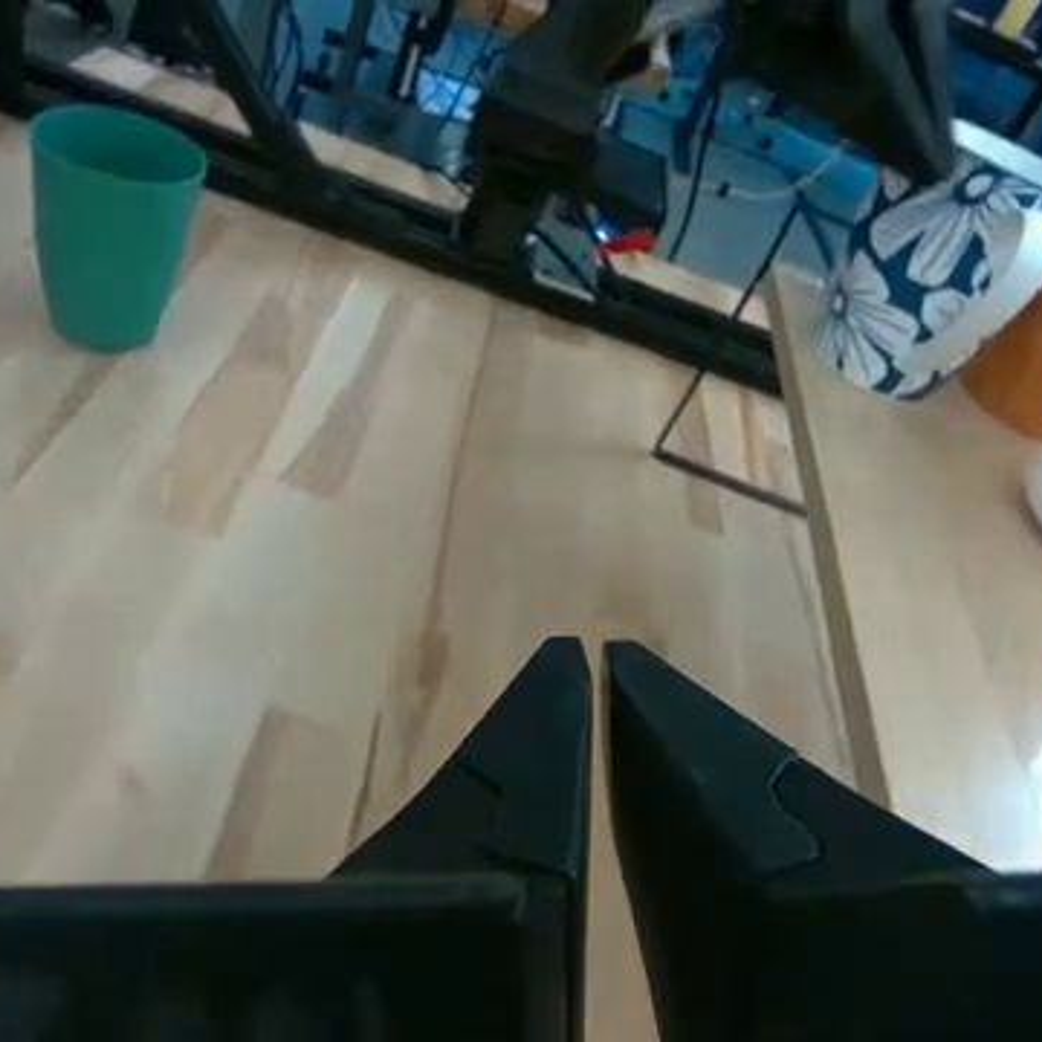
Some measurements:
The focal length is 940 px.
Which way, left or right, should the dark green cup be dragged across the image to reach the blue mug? right
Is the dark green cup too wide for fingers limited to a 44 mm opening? yes
